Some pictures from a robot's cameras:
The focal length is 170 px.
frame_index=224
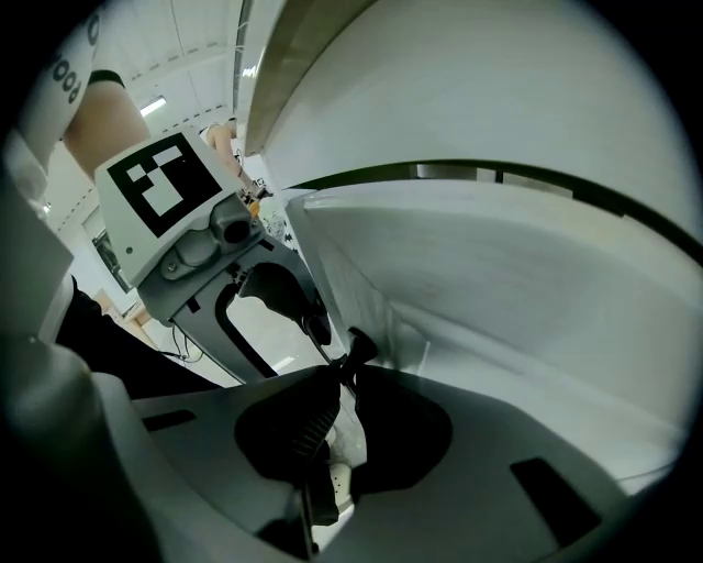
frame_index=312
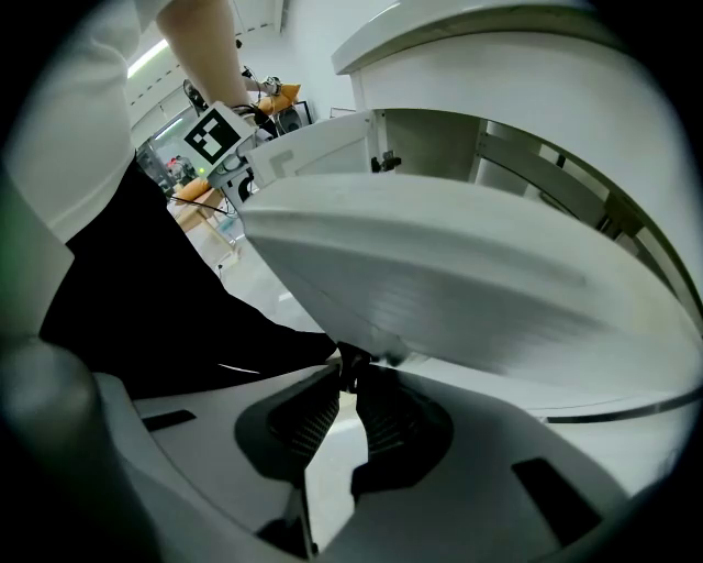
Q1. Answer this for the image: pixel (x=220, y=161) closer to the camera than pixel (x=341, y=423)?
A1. yes

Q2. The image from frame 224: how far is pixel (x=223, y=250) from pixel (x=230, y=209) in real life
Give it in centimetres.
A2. 2.7

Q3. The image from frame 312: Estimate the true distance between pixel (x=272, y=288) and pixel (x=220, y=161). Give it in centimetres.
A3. 83.6

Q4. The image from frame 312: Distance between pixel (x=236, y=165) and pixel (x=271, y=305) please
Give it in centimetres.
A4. 79.4

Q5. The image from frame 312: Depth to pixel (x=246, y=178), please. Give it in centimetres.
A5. 20.5

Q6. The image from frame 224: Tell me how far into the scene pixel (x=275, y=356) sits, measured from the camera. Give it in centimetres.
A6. 80.0

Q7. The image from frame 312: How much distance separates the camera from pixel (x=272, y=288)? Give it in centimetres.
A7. 92.9

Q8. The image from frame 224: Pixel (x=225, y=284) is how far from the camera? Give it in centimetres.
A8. 9.8

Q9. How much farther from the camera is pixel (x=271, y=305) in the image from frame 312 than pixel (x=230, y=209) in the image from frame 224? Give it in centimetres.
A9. 78.0

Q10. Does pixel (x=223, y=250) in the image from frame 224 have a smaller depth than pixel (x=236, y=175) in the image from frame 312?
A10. yes

